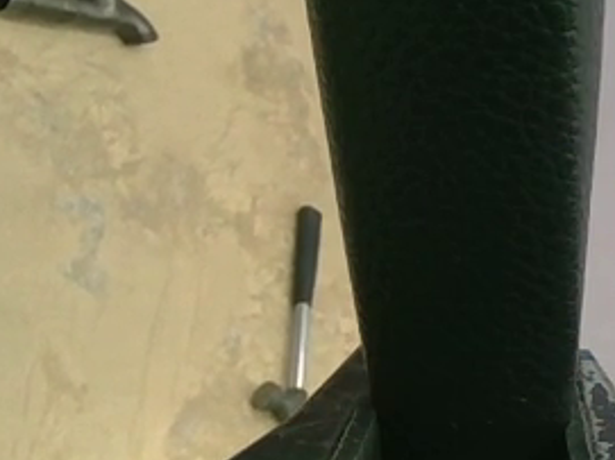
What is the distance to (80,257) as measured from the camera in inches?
22.37

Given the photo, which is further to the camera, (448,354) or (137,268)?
(137,268)

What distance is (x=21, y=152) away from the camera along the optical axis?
1.835 feet

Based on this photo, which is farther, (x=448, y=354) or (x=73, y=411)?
(x=73, y=411)

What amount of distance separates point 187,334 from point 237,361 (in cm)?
4.2

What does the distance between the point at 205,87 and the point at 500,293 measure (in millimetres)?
615

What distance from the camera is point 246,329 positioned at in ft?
2.145

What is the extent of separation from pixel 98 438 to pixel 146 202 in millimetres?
146

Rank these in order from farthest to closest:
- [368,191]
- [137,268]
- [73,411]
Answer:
1. [137,268]
2. [73,411]
3. [368,191]

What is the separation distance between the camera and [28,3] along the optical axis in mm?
576

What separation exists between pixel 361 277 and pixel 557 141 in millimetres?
25

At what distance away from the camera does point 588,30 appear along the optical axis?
7.9 cm

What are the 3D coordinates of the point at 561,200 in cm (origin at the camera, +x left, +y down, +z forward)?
(-2.3, -0.3, 8.8)

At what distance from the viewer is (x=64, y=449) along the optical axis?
52.5 centimetres

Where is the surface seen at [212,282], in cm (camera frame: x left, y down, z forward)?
(5.5, 3.2, 64.2)

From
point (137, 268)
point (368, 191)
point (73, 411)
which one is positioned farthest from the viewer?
point (137, 268)

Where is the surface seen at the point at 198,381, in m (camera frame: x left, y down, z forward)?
(0.060, 0.089, 0.607)

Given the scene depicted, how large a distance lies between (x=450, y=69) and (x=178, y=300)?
543mm

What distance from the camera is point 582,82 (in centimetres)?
8.2

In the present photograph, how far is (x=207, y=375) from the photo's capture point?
0.616 m

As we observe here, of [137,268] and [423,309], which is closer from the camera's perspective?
[423,309]

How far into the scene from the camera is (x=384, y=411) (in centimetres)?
10.7

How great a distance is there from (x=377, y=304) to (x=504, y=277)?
0.013m
